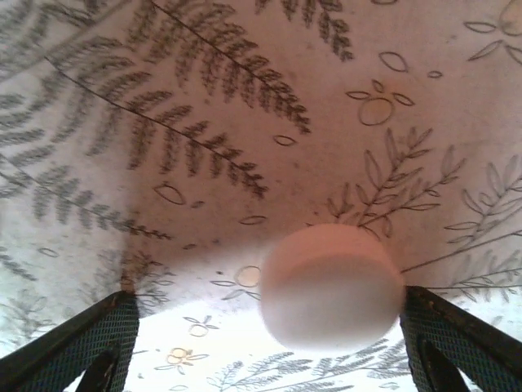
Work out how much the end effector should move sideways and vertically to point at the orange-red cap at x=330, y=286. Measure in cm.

1.6 cm right and 1.5 cm up

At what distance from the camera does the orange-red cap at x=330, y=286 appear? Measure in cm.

Around 8.1 cm

